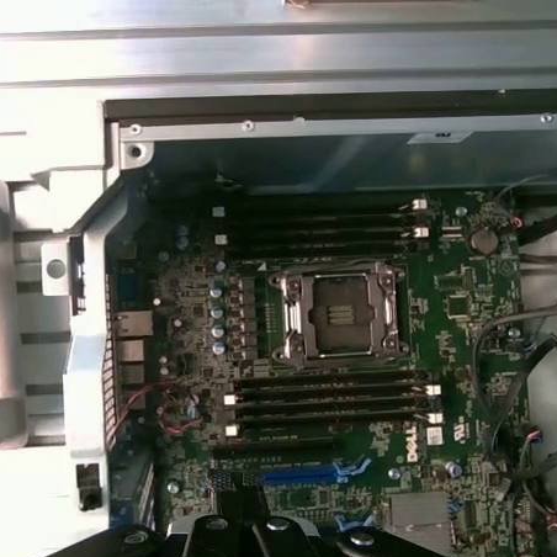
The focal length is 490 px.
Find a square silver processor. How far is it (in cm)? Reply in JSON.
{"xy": [339, 307], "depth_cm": 36.2}
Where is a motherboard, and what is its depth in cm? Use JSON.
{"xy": [295, 332], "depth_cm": 35.8}
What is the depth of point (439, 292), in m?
0.367
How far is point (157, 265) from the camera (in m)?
0.361
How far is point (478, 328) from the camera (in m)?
0.363
